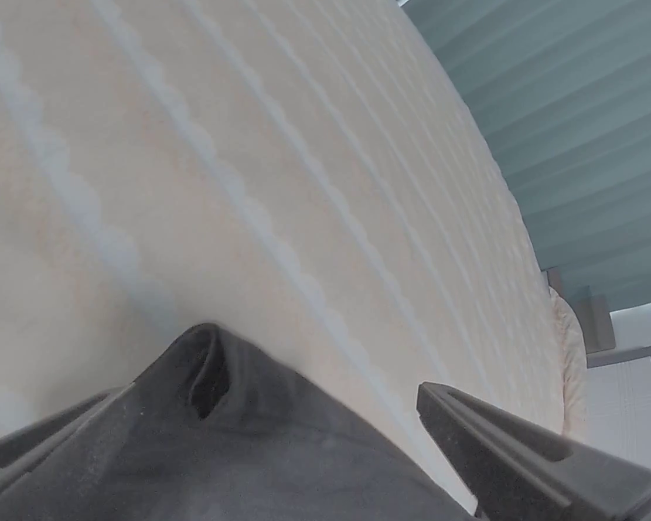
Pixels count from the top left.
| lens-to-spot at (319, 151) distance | 23.7 cm |
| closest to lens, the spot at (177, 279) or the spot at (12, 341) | the spot at (12, 341) |
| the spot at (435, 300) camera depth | 31.6 cm |
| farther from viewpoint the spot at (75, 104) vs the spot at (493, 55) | the spot at (493, 55) |
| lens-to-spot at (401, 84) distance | 44.7 cm |
